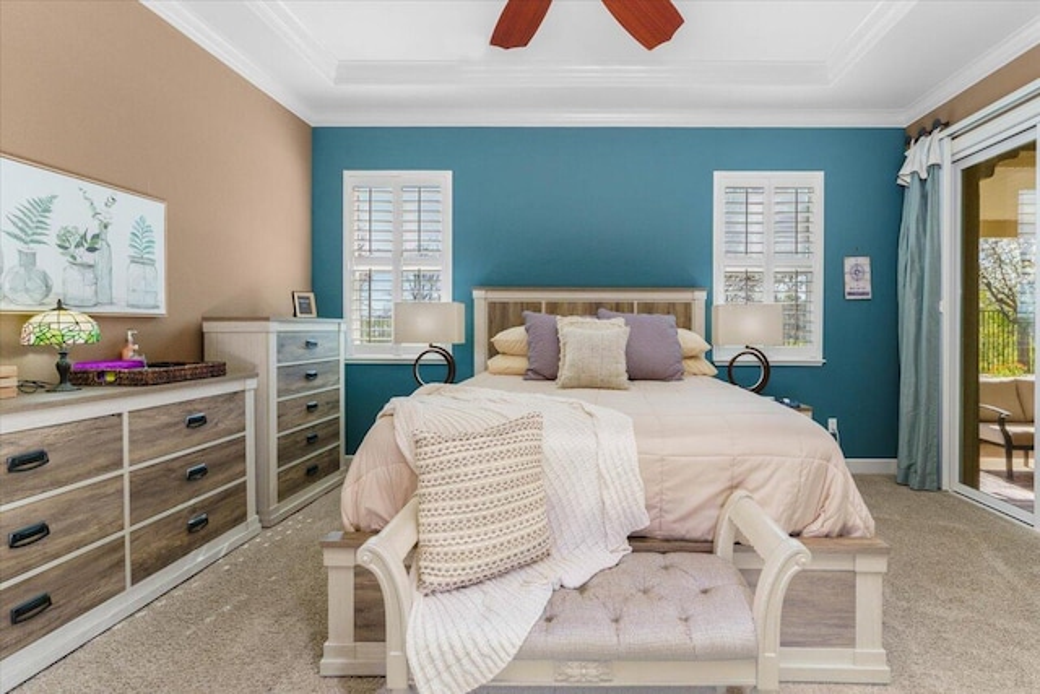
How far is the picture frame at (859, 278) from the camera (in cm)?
460.5
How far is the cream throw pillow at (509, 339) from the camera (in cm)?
401.6
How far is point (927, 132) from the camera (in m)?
4.203
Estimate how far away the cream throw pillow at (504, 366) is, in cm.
391.2
